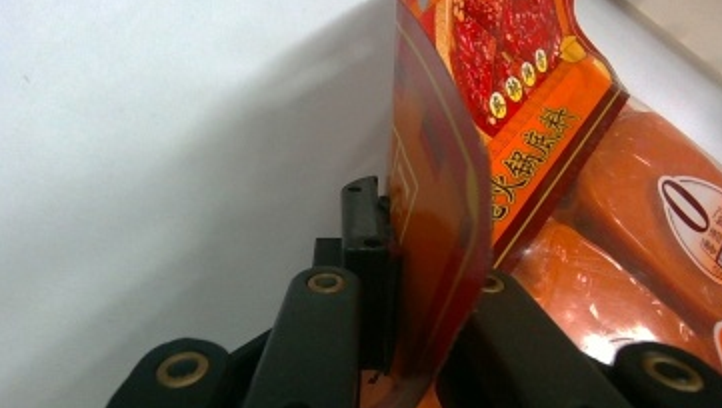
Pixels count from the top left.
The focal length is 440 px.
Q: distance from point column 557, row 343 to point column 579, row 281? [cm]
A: 4.6 centimeters.
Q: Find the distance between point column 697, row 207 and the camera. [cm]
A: 12.4 centimeters.
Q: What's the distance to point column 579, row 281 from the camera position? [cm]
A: 10.1 centimeters.
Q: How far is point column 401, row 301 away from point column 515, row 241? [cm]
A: 3.7 centimeters.
